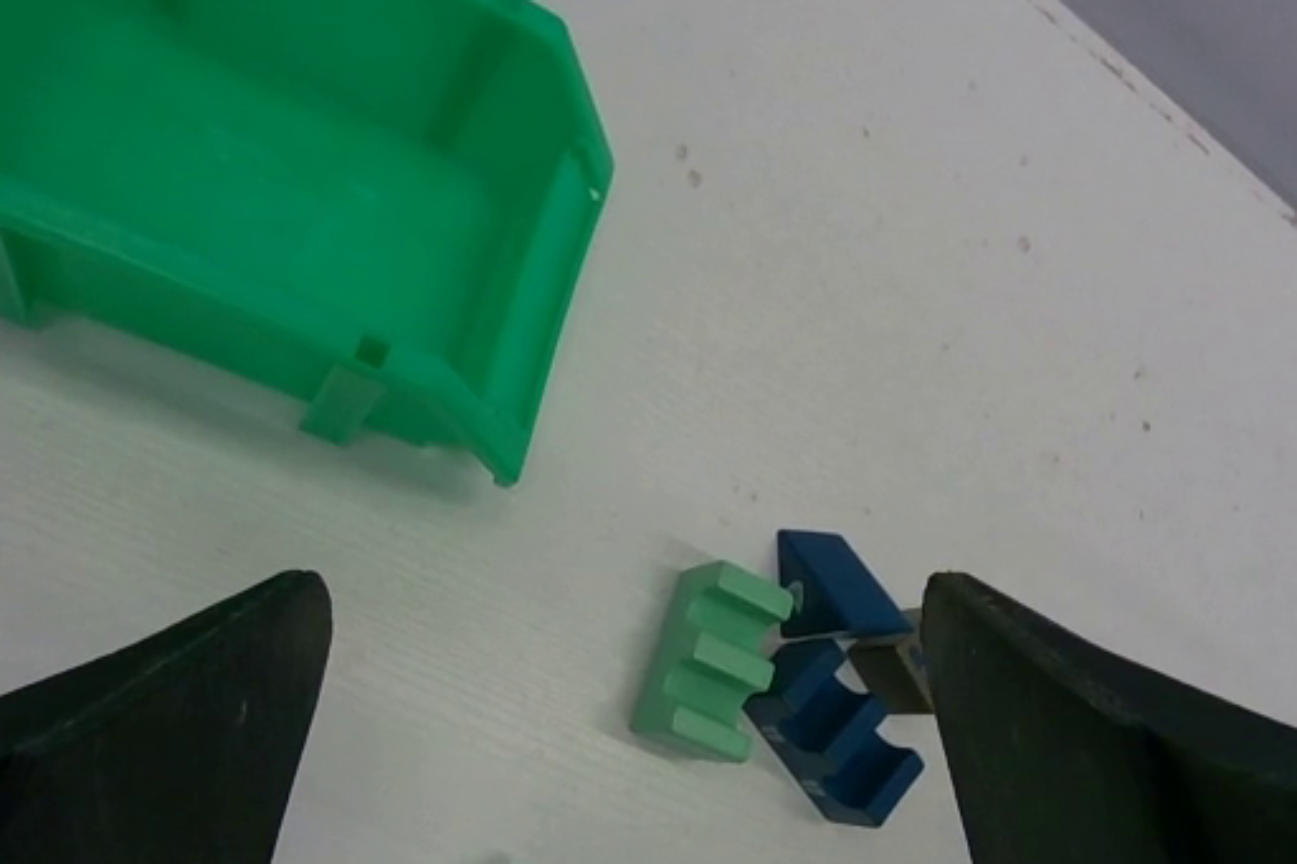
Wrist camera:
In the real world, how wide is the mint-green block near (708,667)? 37mm.
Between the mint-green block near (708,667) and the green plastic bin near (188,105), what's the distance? 241mm.
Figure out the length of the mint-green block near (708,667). 61mm.
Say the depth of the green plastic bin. 306mm.
